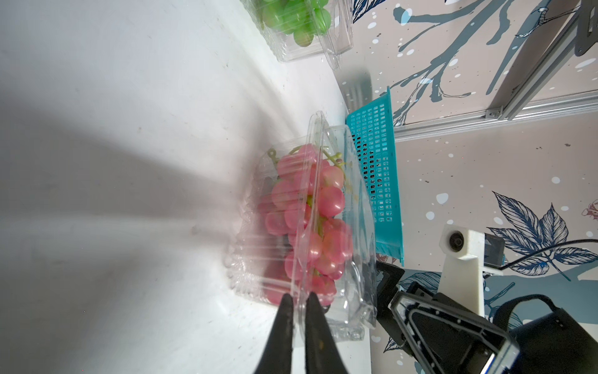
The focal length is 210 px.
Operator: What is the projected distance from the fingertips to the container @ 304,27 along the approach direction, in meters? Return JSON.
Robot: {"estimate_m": 0.152}
